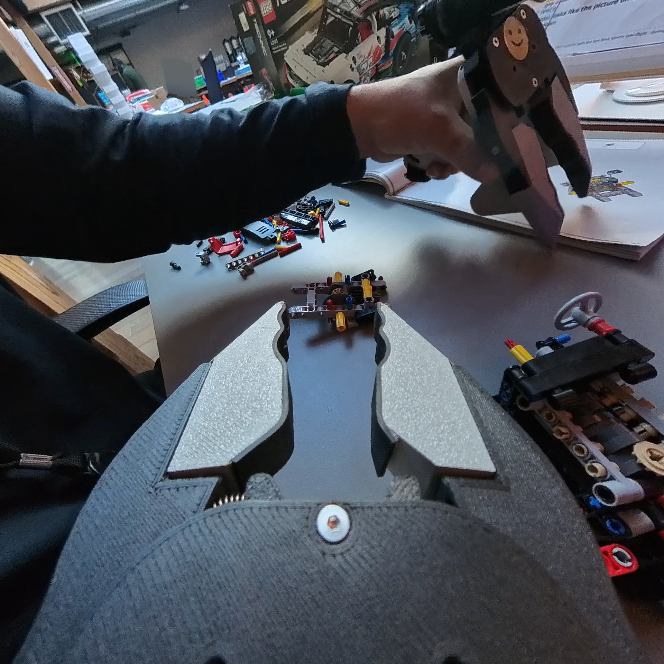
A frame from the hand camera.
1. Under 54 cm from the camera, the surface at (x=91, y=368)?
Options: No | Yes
Yes
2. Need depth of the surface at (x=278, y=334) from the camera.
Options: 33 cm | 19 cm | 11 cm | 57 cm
11 cm
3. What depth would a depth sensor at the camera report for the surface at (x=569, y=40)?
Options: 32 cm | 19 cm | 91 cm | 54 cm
32 cm
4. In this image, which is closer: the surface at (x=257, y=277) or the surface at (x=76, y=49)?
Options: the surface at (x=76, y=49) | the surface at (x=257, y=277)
the surface at (x=257, y=277)
